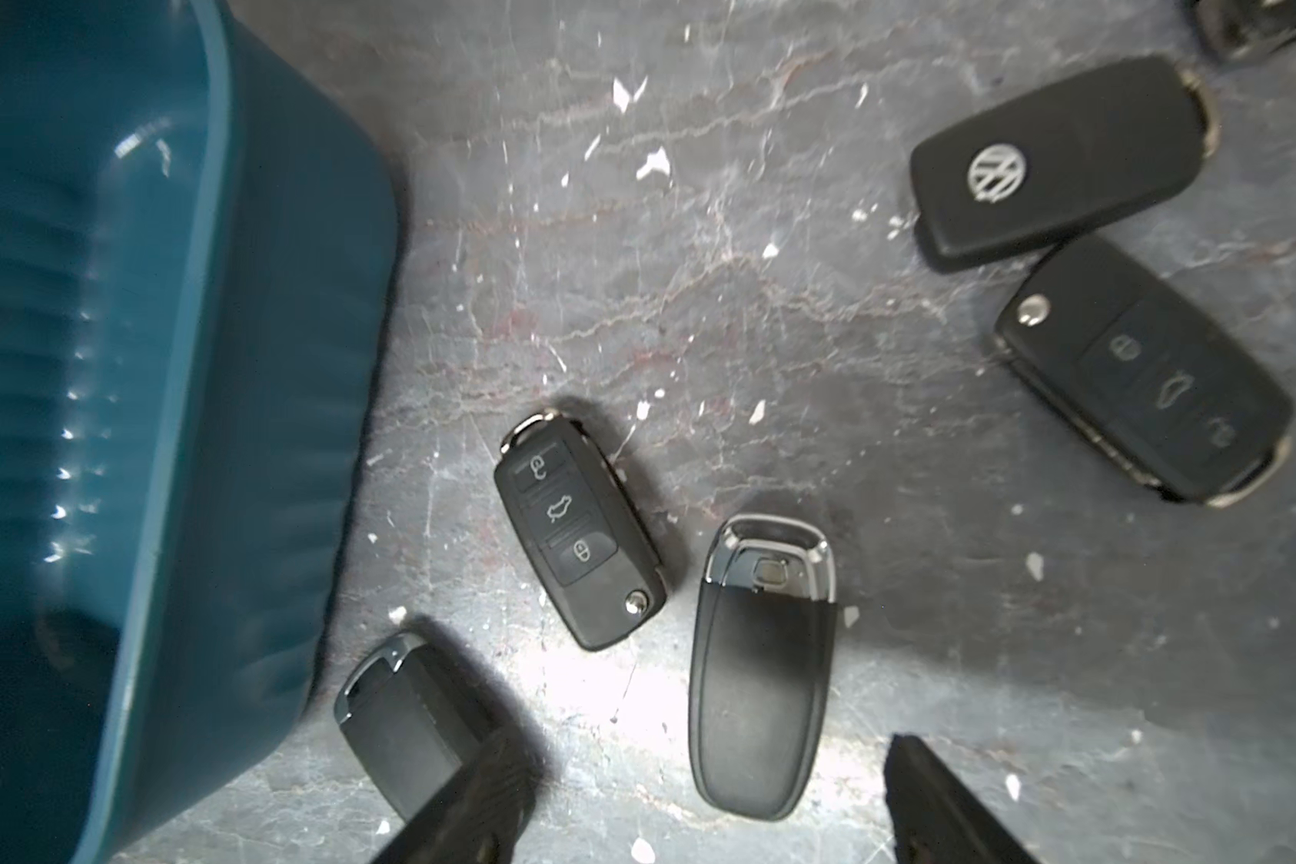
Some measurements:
the black buttoned car key at (576, 523) aperture needed (cm) = 3.3
the black buttoned car key at (576, 523) actual length (cm) = 6.9
the black buttoned car key at (576, 523) distance to camera (cm) = 15.2
